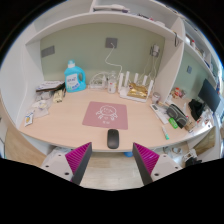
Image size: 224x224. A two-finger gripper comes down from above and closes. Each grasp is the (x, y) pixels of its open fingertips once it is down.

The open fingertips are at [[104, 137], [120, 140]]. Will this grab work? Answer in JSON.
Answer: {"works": true}

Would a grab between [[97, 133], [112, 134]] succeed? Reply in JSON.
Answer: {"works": false, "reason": "finger_hits_object"}

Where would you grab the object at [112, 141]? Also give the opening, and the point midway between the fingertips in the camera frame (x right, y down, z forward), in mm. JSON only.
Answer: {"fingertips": [[104, 138], [120, 139]], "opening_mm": 79, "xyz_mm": [4, 135, 423]}

